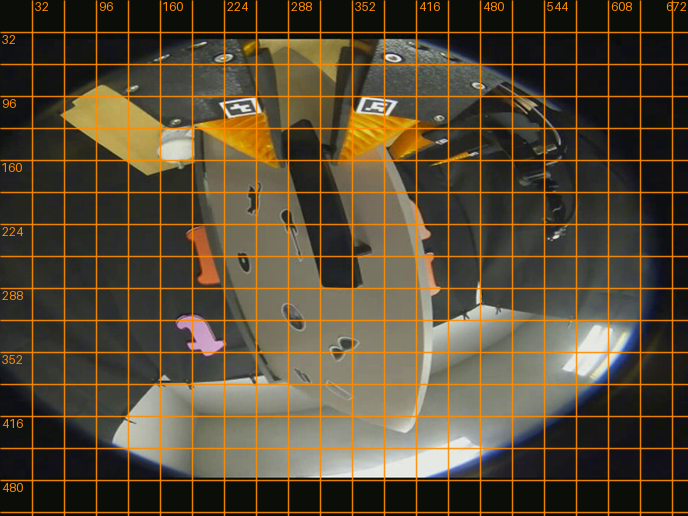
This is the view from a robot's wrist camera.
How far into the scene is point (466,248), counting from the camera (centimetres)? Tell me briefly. Measured from the camera, point (466,248) is 73.2 centimetres away.
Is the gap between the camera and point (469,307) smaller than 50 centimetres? No
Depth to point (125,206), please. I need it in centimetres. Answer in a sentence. The estimated depth of point (125,206) from the camera is 55.7 centimetres.
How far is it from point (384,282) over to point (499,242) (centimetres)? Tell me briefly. As the crow flies, point (384,282) to point (499,242) is 81.7 centimetres.
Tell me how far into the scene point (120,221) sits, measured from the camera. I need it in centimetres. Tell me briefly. The photo places point (120,221) at a depth of 55.5 centimetres.
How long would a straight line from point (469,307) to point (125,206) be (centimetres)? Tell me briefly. Point (469,307) and point (125,206) are 142.2 centimetres apart.
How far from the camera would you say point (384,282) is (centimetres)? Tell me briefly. The camera is separated from point (384,282) by 12.2 centimetres.
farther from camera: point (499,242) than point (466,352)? No
